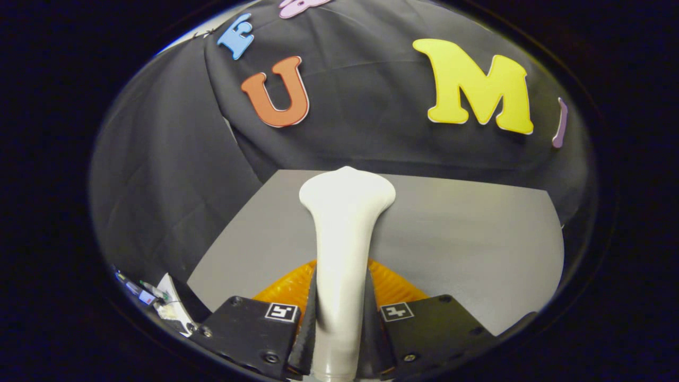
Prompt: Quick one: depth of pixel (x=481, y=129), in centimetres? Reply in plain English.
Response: The distance from the camera to pixel (x=481, y=129) is 33.5 centimetres.

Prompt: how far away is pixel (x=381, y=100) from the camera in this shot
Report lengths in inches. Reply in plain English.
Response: The camera is separated from pixel (x=381, y=100) by 15.6 inches.

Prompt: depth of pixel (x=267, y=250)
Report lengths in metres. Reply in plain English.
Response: The distance from the camera to pixel (x=267, y=250) is 0.177 metres.

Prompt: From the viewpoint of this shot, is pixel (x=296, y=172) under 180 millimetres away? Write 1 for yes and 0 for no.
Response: 0

